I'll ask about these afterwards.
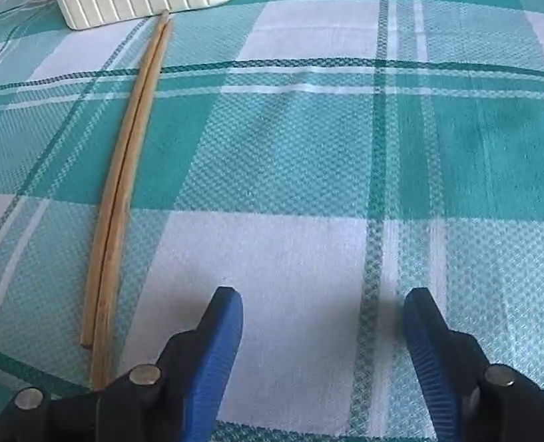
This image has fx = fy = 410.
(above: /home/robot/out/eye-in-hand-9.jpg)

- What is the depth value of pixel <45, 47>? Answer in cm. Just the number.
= 28.1
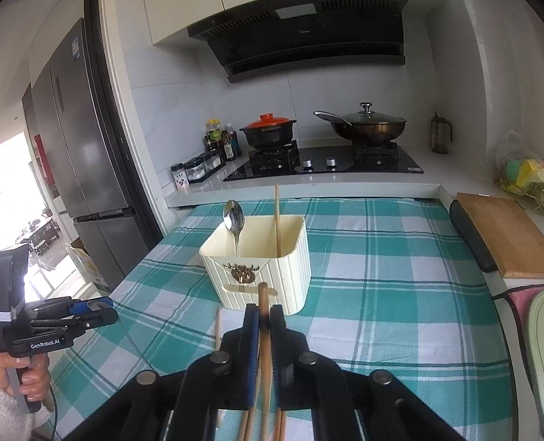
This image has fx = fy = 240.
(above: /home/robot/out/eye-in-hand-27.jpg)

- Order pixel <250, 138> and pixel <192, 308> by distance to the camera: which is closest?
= pixel <192, 308>
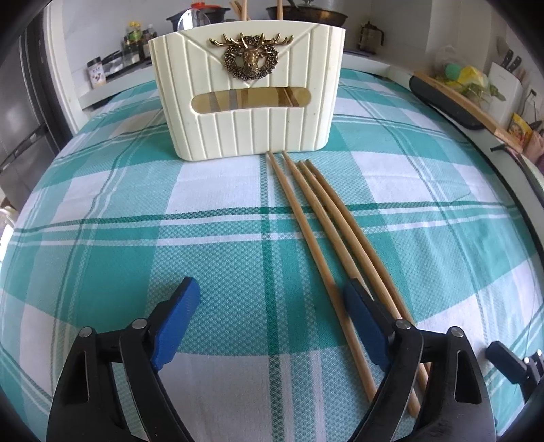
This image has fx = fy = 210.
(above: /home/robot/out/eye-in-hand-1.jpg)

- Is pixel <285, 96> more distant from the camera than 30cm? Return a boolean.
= false
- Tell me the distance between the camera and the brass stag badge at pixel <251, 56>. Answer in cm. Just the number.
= 11.3
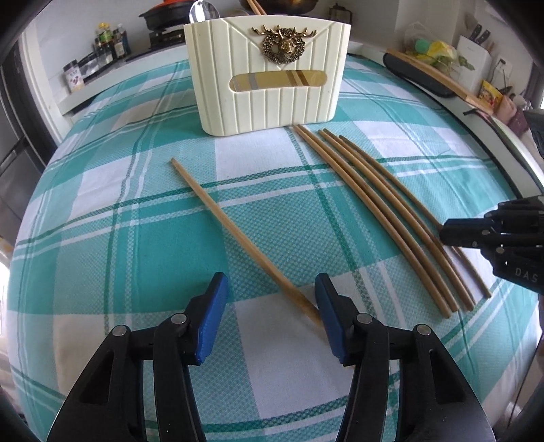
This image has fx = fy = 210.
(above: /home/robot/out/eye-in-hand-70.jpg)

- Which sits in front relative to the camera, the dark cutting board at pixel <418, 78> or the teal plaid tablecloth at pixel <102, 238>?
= teal plaid tablecloth
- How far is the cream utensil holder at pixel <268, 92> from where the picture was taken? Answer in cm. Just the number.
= 17.2
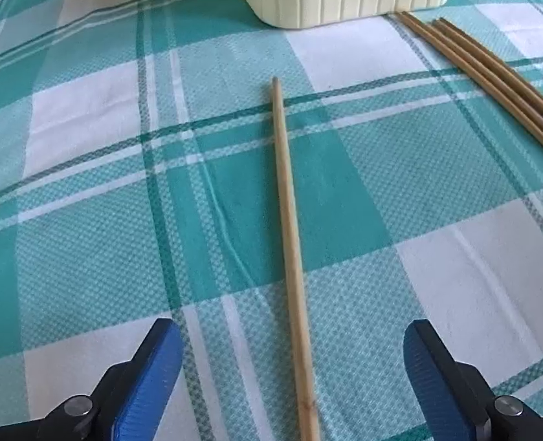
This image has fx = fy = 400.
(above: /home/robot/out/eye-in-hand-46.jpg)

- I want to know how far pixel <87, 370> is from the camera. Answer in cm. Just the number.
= 14.7
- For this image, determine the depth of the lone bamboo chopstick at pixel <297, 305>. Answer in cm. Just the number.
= 15.4
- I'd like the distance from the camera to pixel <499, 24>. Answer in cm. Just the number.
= 25.5
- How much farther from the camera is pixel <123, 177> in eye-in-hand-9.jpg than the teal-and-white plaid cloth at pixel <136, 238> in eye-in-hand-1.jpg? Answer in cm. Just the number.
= 3.6
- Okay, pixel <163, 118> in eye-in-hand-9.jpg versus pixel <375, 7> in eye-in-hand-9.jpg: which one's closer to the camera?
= pixel <163, 118> in eye-in-hand-9.jpg
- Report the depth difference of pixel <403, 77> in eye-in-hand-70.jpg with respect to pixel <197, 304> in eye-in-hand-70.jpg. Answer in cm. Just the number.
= 30.8
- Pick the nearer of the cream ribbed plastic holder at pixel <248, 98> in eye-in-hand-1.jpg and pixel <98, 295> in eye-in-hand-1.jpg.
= pixel <98, 295> in eye-in-hand-1.jpg
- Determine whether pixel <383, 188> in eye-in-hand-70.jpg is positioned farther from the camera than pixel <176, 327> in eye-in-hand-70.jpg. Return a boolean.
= true
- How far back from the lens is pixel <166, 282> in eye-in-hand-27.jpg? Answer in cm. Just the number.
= 51.4
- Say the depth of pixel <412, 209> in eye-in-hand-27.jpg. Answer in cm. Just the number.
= 60.3
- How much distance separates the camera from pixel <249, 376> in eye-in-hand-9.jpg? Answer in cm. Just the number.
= 12.0
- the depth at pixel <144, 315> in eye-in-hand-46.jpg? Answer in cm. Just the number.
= 15.9
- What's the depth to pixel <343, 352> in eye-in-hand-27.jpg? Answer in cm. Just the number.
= 29.5
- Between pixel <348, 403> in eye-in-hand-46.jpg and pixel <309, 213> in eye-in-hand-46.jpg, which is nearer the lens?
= pixel <348, 403> in eye-in-hand-46.jpg
